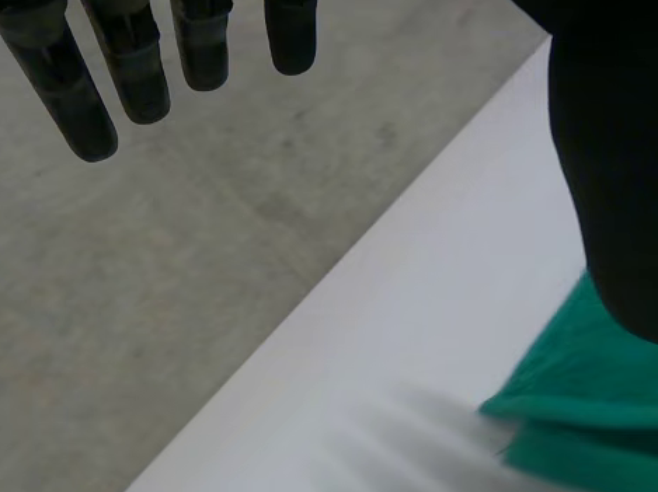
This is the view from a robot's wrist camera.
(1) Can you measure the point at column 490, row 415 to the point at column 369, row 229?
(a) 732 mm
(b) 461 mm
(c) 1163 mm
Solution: (b) 461 mm
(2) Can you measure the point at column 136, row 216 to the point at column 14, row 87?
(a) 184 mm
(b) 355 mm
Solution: (a) 184 mm
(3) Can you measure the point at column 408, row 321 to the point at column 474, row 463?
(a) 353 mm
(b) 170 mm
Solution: (b) 170 mm
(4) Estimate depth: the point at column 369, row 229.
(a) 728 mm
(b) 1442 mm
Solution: (a) 728 mm
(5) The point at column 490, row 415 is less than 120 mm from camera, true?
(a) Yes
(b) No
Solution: (b) No
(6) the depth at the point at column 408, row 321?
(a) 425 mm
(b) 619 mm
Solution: (a) 425 mm
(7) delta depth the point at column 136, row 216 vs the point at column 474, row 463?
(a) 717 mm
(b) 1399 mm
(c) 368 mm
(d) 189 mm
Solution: (c) 368 mm
